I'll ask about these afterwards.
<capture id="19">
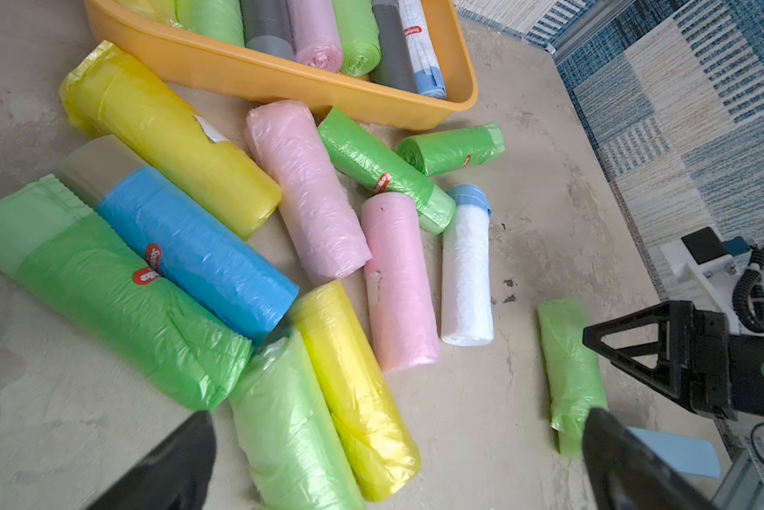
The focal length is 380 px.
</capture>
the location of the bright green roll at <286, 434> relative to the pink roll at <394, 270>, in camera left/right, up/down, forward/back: 57 mm to the left, 71 mm down and 88 mm back
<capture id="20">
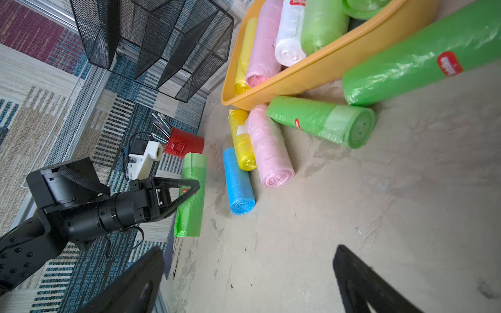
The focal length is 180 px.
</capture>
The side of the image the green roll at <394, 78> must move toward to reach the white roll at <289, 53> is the left.
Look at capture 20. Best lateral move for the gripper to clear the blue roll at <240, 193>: right.
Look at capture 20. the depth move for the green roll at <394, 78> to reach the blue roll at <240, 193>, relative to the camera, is farther
